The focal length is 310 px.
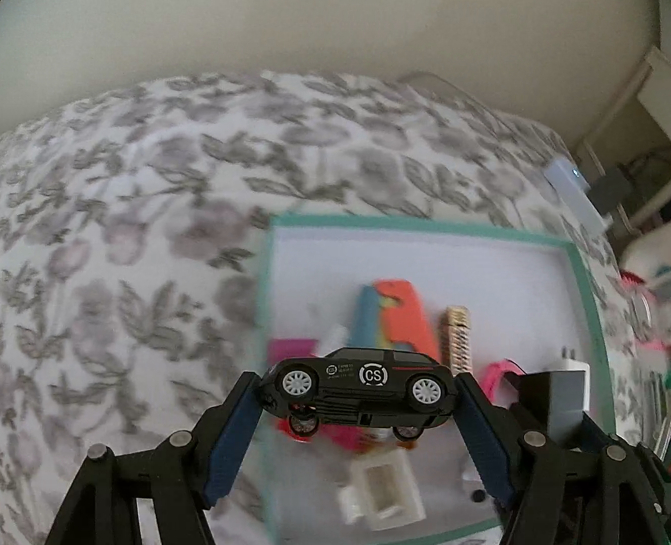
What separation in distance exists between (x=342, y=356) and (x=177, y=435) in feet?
0.211

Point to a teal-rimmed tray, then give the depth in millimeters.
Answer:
(265, 353), 187 millimeters

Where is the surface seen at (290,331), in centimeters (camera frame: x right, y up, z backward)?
(-3.2, -4.1, -21.4)

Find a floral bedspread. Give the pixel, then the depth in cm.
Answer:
(104, 262), 22.6 cm

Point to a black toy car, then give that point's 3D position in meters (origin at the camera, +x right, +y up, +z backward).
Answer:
(358, 388), at (0.007, -0.038, -0.097)

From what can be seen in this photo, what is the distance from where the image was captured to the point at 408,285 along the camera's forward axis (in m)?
0.213

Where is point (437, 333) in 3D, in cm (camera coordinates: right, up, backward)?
(7.7, -4.6, -22.3)

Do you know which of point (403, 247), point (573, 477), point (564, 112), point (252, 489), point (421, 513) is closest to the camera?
point (573, 477)

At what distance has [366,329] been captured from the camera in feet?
0.619

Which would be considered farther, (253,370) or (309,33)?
(309,33)

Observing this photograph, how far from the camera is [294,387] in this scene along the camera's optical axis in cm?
9.8

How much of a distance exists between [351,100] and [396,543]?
17.41 inches

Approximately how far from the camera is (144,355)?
197mm

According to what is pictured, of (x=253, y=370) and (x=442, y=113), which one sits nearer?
(x=253, y=370)

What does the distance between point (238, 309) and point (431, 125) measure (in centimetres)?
30.8

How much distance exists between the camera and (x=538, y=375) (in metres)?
0.145

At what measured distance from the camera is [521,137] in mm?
372

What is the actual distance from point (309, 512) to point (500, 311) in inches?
8.59

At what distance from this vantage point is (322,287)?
23.1 cm

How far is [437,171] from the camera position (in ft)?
0.991
